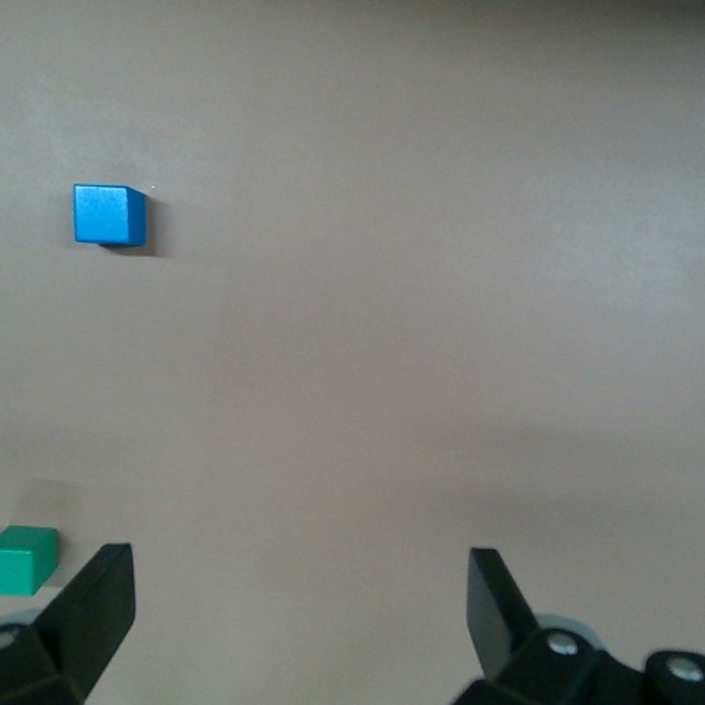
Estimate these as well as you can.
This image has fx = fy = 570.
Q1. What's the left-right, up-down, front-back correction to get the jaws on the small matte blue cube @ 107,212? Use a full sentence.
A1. For the jaws to reach the small matte blue cube @ 107,212, they need to travel 19.5 cm to the left, 14.6 cm up and 35.7 cm forward.

